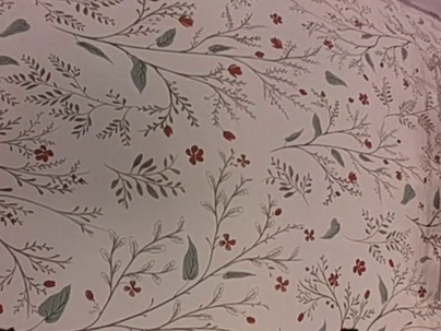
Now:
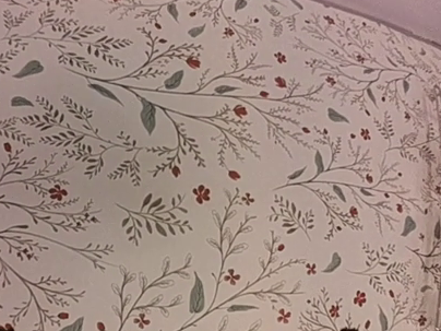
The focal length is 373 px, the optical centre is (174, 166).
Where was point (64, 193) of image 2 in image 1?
[51, 154]
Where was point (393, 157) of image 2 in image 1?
[392, 124]
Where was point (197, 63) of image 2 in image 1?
[190, 22]
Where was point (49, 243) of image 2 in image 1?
[34, 206]
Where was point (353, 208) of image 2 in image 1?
[351, 173]
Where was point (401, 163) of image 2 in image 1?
[400, 130]
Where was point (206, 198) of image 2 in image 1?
[200, 159]
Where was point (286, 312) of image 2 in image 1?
[284, 280]
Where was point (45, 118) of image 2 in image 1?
[31, 77]
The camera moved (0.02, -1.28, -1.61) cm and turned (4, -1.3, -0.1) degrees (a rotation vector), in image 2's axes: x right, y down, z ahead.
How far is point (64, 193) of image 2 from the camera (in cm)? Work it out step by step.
Match in image 1: (51, 154)
Lens distortion: too large to triangulate
Depth ≈ 30.7 cm
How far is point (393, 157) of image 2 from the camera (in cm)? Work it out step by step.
Match in image 1: (392, 124)
Lens distortion: too large to triangulate
Depth ≈ 41.6 cm
